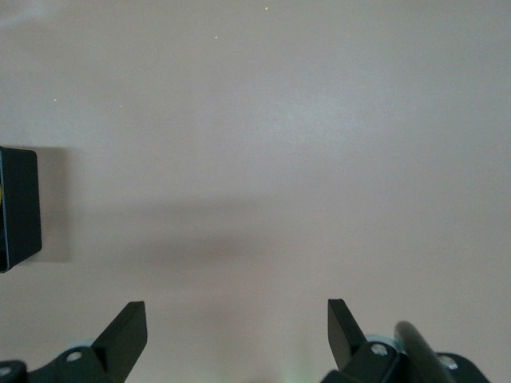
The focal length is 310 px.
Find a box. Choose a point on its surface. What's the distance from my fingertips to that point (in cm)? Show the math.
Where the fingertips would meet: at (237, 305), depth ≈ 16.4 cm
Box: at (17, 207), depth ≈ 58.5 cm
Forward = object depth - fingertip depth = 58.5 - 16.4 = 42.1 cm
Right of the fingertips ≈ -44.8 cm
Down from the fingertips ≈ -3.1 cm
Straight-line distance = √(forward² + right² + down²) = √(42.1² + (-44.8)² + (-3.1)²) = 61.6 cm
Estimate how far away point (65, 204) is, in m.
0.657
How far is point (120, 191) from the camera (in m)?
0.651
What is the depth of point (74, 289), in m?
0.681
